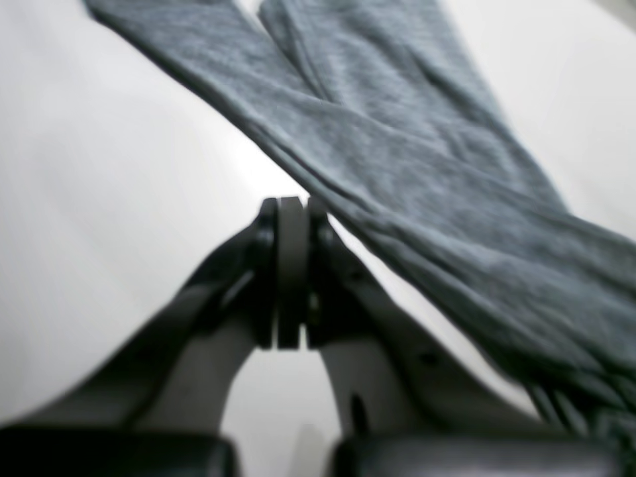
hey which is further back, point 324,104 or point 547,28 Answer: Point 547,28 lies farther out.
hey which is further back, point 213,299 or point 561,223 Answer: Point 561,223 lies farther out.
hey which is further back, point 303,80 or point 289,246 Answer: Point 303,80 lies farther out.
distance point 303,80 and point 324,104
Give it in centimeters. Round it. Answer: Roughly 3 centimetres.
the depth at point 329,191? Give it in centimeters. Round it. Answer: Close to 26 centimetres.
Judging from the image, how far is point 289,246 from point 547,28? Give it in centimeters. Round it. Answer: Roughly 45 centimetres.
